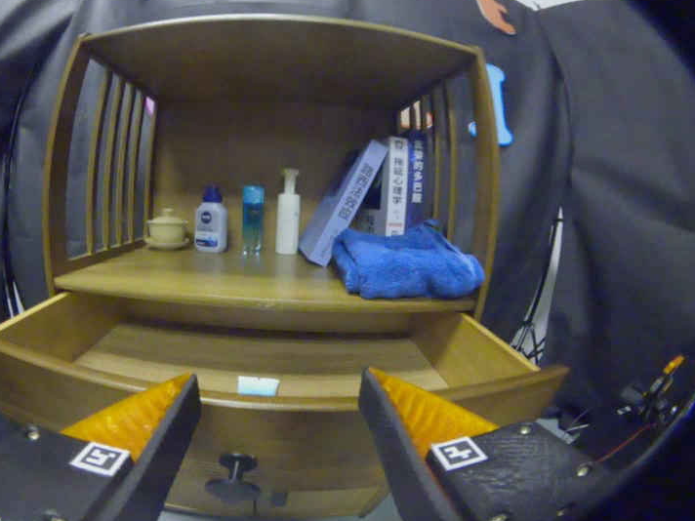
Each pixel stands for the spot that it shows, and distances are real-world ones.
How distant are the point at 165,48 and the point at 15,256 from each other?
641 mm

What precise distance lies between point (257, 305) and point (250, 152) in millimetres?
444

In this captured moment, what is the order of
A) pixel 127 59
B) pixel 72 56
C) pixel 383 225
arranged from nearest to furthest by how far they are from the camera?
pixel 72 56 < pixel 127 59 < pixel 383 225

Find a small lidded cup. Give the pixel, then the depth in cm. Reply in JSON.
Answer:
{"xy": [165, 230], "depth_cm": 51.1}

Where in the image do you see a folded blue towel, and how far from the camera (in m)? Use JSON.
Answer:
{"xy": [404, 262], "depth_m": 0.354}

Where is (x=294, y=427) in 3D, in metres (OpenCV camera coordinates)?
(-0.025, 0.107, 0.154)

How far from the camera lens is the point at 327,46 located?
352mm

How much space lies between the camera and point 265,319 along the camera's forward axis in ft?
1.54

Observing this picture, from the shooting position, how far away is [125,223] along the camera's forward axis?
0.49 m

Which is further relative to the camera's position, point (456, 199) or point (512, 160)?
point (512, 160)

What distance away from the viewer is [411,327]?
510mm

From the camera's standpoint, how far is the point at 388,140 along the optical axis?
51.1cm

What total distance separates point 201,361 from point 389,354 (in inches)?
10.47

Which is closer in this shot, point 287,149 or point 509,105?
point 287,149

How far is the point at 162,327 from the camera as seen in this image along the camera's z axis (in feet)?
1.40

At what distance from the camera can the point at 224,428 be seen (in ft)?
0.48

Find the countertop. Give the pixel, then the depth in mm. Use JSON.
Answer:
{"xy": [226, 282], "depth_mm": 375}

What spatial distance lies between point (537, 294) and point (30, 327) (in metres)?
1.36

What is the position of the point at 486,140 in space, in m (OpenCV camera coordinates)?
(0.188, -0.172, 0.361)

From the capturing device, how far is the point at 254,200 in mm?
559
